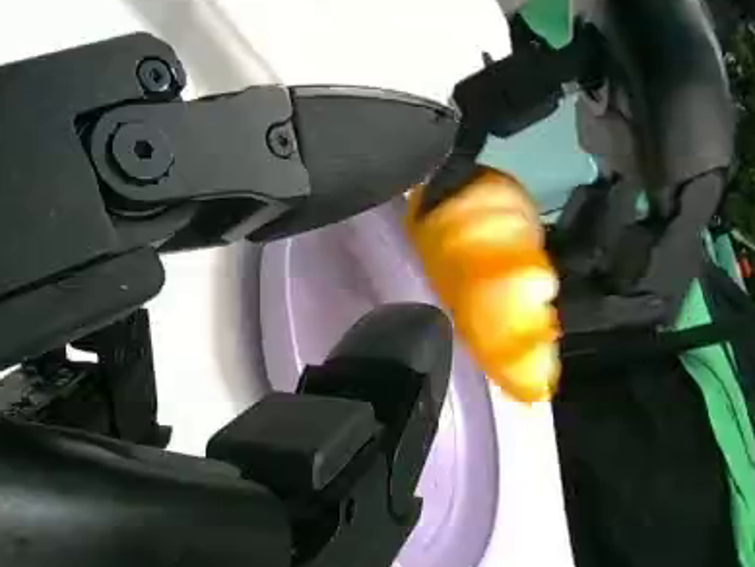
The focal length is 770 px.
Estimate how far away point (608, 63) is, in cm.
24.8
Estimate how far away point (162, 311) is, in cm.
23.9
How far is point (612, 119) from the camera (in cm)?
25.4
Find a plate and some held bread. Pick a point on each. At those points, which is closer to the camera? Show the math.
Plate: pixel (451, 496), depth ≈ 35.5 cm
Held bread: pixel (493, 282), depth ≈ 26.0 cm
Comparison: 26.0 < 35.5
Closer: held bread
